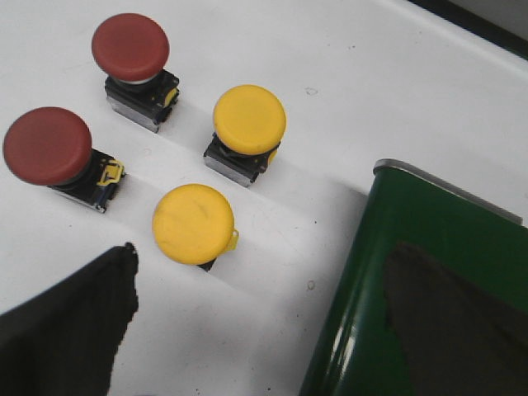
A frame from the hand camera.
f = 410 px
To fit around the yellow button at <250, 115>, the fingers should spread 0.037 m.
The vector from the yellow button at <250, 115> to the red button at <48, 142> has a length of 0.096 m.
